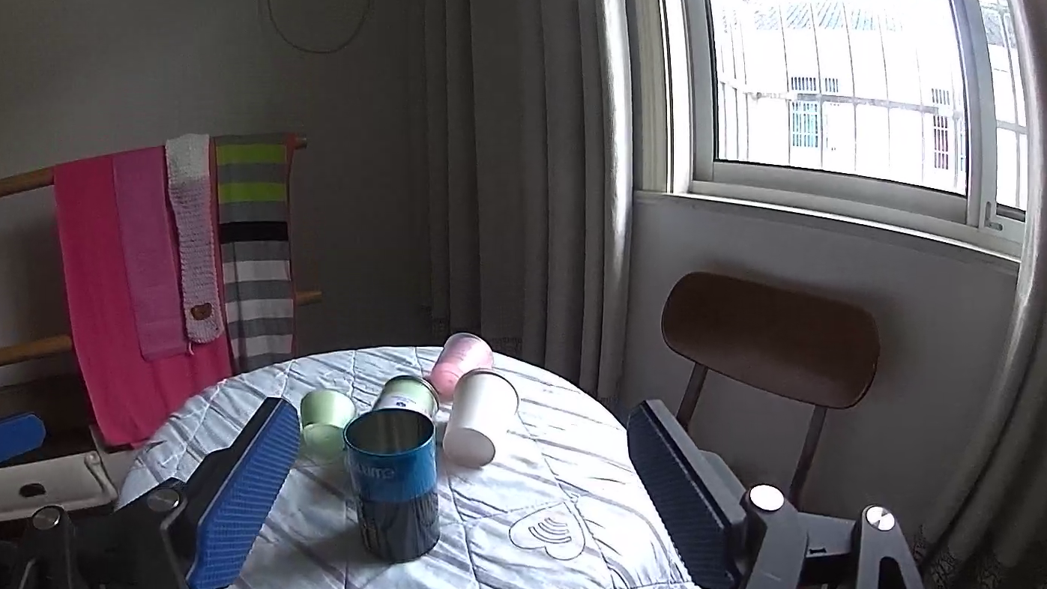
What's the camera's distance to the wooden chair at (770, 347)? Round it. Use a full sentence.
The range from the camera to the wooden chair at (770, 347) is 67 cm.
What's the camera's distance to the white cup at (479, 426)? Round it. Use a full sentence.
The range from the camera to the white cup at (479, 426) is 42 cm.
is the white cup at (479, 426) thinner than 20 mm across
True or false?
False.
